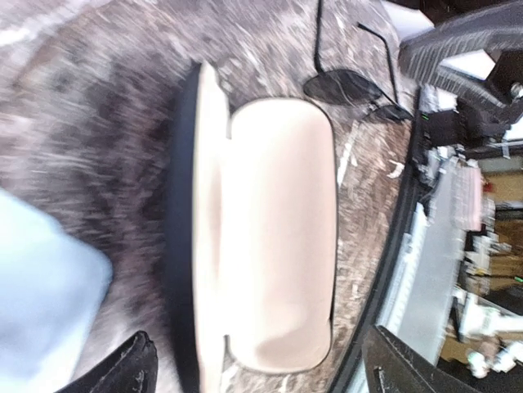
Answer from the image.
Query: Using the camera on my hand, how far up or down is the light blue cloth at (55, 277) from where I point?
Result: Up 1.5 centimetres.
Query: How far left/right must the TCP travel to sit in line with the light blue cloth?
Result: Left 9.0 centimetres.
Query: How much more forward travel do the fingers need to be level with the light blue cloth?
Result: 1.3 centimetres.
